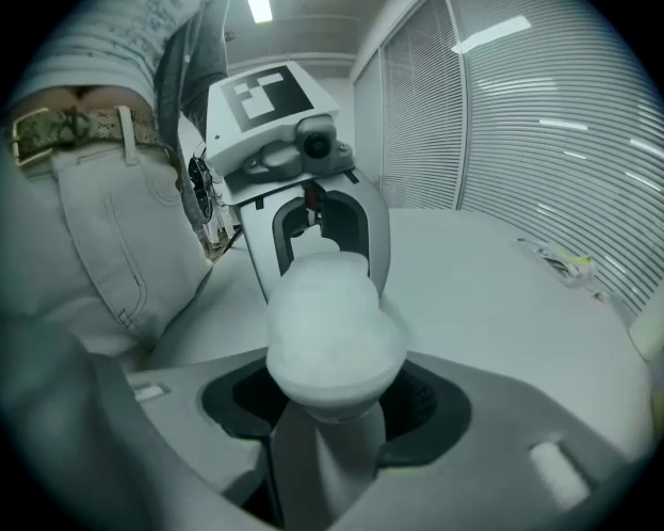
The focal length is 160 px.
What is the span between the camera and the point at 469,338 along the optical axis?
0.114 m

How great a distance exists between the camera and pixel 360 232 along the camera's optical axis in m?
0.125

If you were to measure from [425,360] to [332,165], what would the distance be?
0.145 meters

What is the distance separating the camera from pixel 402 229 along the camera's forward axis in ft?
1.190

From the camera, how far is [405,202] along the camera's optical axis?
1356 mm

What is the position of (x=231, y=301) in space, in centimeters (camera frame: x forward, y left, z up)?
(18.2, 12.6, -4.5)

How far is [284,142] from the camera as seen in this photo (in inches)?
4.30

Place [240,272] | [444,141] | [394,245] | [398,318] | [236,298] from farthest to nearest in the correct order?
[444,141] > [394,245] > [240,272] > [236,298] > [398,318]

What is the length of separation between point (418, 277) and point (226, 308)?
0.247m

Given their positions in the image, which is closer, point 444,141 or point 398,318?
point 398,318

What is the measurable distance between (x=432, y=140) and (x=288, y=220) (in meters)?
1.327

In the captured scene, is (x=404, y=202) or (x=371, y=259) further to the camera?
(x=404, y=202)

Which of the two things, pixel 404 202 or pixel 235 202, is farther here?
pixel 404 202

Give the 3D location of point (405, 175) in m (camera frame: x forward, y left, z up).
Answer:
(1.268, -0.660, 0.817)

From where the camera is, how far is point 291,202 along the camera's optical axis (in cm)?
12.2

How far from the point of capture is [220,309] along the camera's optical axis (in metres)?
0.171

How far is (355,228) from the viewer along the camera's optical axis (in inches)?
5.24

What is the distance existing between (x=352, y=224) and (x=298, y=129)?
8.8 cm

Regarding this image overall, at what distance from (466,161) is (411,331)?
1.070m

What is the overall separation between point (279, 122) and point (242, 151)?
3.7cm

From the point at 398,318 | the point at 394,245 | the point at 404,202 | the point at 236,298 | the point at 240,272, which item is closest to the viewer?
the point at 398,318

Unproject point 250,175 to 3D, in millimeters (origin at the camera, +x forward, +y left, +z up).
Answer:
(113, 65, 72)

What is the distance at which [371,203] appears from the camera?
125 millimetres
